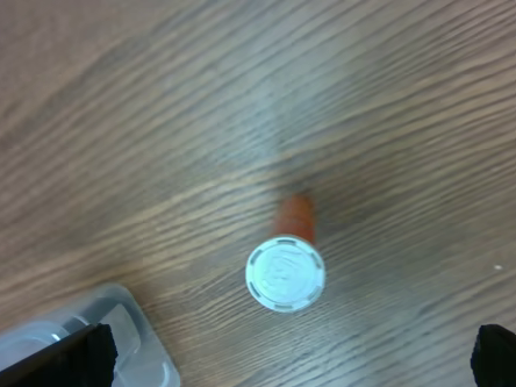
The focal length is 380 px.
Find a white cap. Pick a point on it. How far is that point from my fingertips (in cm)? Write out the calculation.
Where the fingertips would meet: pixel (287, 346), depth: about 9.5 cm
White cap: pixel (285, 267), depth: about 16.4 cm
Ahead = object depth - fingertip depth = 16.4 - 9.5 = 6.9 cm
Right of the fingertips: about -0.1 cm
Down from the fingertips: about -0.9 cm
Total distance = sqrt(ahead^2 + right^2 + down^2) = sqrt(6.9^2 + (-0.1)^2 + (-0.9)^2) = 7.0 cm
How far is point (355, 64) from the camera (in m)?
0.28
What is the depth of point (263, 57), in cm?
27.7
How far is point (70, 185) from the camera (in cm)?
30.2
